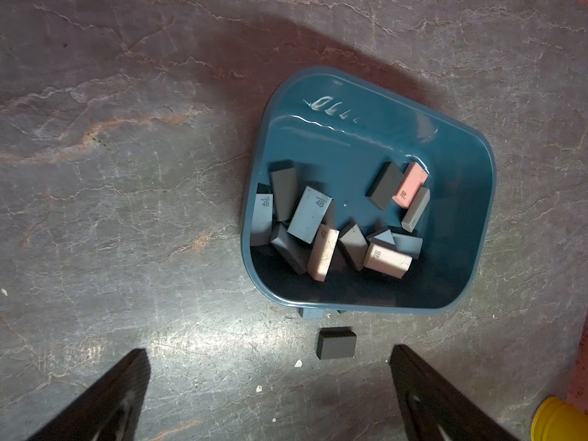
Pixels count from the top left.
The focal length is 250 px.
From the camera's view, to sweep the salmon-pink eraser at (x=415, y=175) away from the gripper, do you sweep to the left?
1. no
2. yes
1

If the camera were rotated 180 degrees about its viewing axis, would the salmon-pink eraser at (x=415, y=175) appear to the right of the gripper?
1. yes
2. no
2

